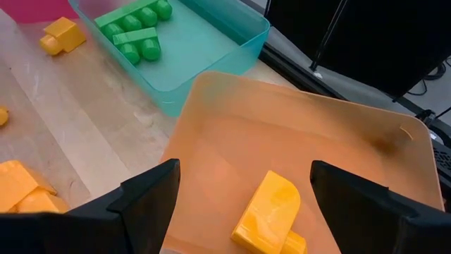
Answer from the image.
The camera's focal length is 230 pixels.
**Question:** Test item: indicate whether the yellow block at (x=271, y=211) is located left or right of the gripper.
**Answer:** Right, that's it.

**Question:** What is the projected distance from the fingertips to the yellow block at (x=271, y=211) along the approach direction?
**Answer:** 2.2in along the approach axis.

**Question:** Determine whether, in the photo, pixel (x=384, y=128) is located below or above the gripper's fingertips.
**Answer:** In the photo, pixel (x=384, y=128) is above the gripper's fingertips.

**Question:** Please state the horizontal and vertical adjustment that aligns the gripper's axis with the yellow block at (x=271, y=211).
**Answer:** Move the gripper 1.0in right and 2.9in down.

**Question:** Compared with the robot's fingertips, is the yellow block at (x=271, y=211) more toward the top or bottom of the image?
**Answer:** The yellow block at (x=271, y=211) is nearer the bottom of the image than the robot's fingertips.

